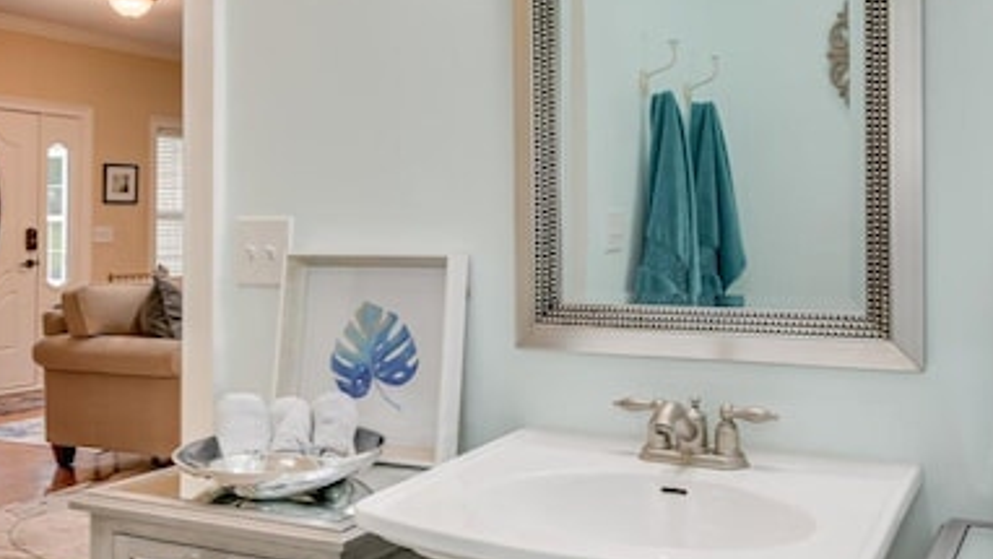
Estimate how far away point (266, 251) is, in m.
2.070
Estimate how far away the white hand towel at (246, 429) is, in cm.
175.9
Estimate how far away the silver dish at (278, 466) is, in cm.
166.2
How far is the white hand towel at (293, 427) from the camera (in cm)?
177.3
